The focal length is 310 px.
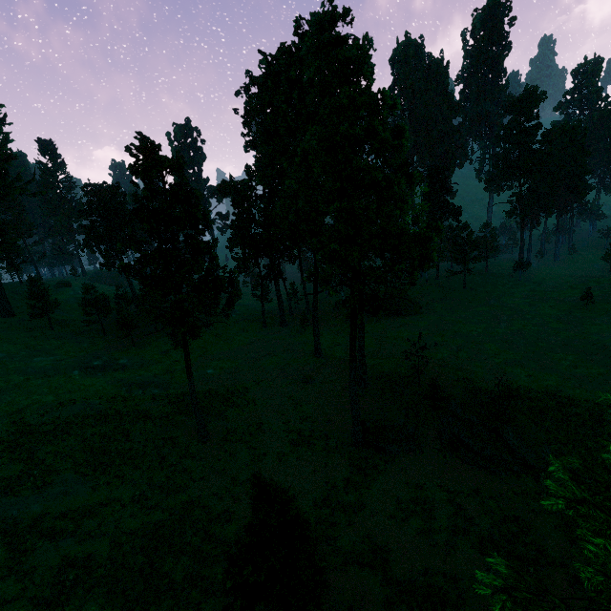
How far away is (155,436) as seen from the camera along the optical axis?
27562 mm

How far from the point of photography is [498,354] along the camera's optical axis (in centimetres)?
3894

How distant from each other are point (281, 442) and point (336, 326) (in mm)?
32523

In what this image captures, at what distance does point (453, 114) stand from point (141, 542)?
96.8 meters

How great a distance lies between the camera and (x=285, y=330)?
54719mm

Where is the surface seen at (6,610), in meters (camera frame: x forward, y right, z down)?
(14.73, -14.44, 14.71)

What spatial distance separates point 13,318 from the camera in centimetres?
5091

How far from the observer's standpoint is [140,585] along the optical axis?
16.4 meters

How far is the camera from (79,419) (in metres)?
28.5

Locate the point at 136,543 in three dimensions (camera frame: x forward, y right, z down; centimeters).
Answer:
(1853, -1022, 1445)

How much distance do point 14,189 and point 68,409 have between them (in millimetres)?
40830

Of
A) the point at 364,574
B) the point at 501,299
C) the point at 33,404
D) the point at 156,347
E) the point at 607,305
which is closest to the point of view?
the point at 364,574

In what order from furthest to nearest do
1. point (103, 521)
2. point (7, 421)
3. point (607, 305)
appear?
point (607, 305), point (7, 421), point (103, 521)

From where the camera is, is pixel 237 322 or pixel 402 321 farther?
pixel 237 322

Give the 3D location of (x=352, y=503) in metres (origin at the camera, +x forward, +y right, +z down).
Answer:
(21.05, 3.26, 13.65)

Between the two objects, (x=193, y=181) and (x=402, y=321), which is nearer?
(x=402, y=321)

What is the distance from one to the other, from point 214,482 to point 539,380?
1330 inches

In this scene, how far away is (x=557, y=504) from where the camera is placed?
2539 mm

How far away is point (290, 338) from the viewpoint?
50.8m

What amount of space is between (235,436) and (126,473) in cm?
848

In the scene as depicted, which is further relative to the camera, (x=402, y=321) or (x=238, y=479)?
(x=402, y=321)

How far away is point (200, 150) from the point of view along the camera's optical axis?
7806 centimetres

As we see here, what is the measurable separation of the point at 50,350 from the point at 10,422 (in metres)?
16.7
